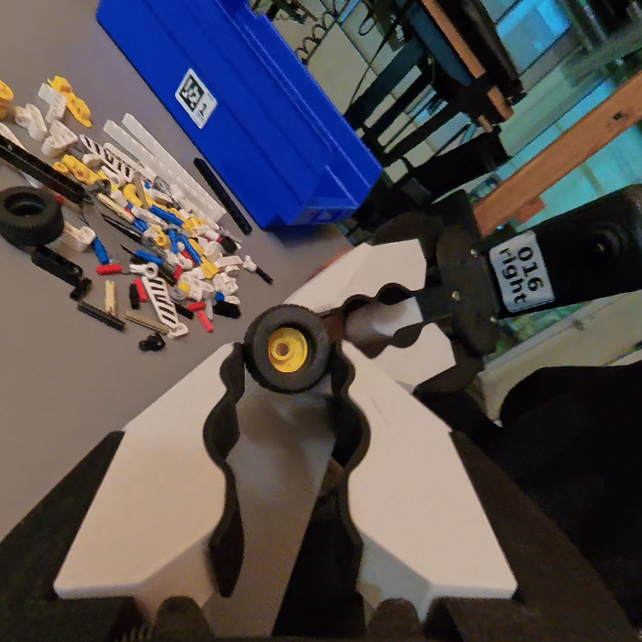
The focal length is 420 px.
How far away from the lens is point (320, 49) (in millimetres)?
5537

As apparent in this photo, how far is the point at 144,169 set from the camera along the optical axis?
334 mm

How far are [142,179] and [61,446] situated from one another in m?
0.23

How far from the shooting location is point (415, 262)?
21.8 cm

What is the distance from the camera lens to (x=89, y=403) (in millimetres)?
182

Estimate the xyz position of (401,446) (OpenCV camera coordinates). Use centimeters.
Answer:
(1.7, 2.7, 8.7)

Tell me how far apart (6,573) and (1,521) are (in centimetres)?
10.0

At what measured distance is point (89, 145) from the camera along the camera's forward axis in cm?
30.0

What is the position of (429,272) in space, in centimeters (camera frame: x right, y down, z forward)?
(5.5, -2.3, 22.8)

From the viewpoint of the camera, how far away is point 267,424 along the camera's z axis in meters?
0.27

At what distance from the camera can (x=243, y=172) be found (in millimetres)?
438

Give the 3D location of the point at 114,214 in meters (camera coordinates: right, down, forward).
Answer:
(-0.134, -0.066, 0.278)

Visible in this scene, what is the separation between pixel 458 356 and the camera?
225 millimetres

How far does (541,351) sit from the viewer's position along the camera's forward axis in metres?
3.81

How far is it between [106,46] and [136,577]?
516mm

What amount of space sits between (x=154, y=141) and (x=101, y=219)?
0.456ft

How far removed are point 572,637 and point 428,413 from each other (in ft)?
0.17
